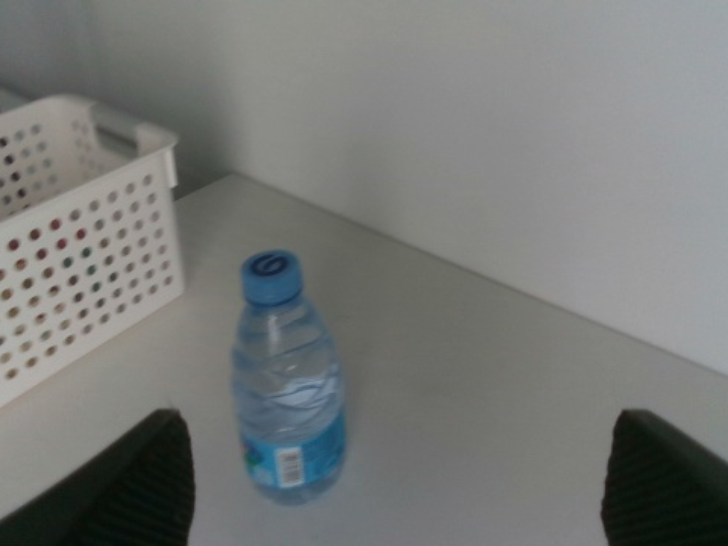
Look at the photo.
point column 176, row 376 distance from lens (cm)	54.1
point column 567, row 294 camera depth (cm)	54.6
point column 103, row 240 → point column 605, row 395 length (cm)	39.1
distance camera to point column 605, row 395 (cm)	50.2
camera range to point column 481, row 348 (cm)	55.3
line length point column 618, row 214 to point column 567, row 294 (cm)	8.7
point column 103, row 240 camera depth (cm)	52.0
